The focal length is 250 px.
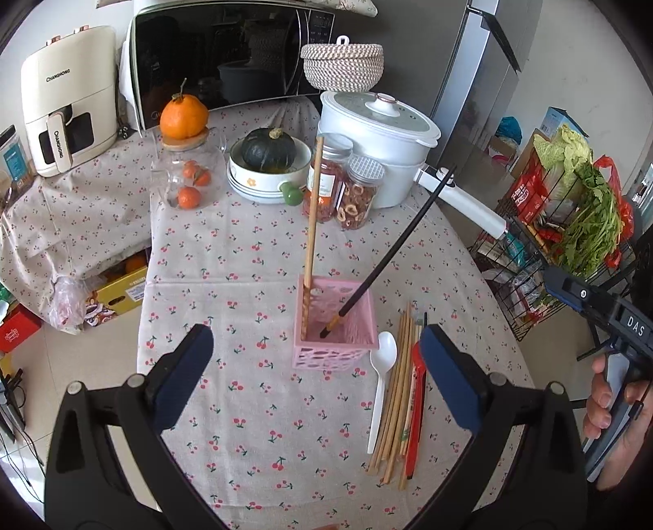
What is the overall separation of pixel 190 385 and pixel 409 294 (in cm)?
35.5

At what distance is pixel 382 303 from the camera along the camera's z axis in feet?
1.174

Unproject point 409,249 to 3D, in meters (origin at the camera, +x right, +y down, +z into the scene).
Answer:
(0.171, -0.013, 0.435)

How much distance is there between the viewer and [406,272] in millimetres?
401

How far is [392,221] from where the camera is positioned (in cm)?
47.3

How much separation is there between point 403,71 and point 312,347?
0.701 meters

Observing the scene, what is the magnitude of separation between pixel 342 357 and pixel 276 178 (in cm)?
28.3

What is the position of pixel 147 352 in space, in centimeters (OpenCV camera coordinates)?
(-21.4, 12.2, 25.2)

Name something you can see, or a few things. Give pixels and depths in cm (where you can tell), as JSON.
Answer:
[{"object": "pink perforated holder", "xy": [334, 333], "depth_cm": 31.3}, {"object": "red spoon", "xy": [416, 407], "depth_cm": 25.4}, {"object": "microwave", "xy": [220, 61], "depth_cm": 35.2}, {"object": "squash", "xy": [265, 163], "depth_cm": 39.4}, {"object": "white plastic spoon", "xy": [380, 387], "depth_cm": 26.7}, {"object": "air fryer", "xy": [69, 98]}]

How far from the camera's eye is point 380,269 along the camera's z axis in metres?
0.234

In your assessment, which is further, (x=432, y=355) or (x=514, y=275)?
(x=514, y=275)

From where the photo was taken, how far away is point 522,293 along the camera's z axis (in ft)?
1.421

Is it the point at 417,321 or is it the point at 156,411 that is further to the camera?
the point at 417,321

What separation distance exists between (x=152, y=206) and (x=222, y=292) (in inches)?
10.93

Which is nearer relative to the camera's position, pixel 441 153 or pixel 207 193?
pixel 207 193

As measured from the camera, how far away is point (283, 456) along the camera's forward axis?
210mm

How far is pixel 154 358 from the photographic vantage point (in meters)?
0.249

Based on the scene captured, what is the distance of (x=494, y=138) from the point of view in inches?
70.27
